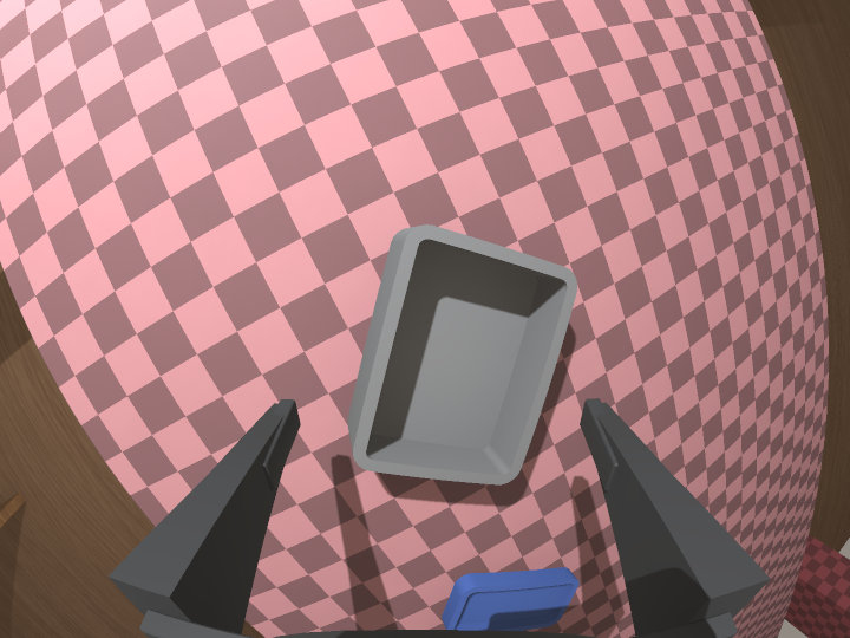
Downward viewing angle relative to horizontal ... 73 degrees
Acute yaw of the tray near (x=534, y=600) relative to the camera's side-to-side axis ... 14 degrees
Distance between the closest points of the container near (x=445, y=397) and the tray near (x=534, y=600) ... 8.3 cm
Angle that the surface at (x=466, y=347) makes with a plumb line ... 90 degrees
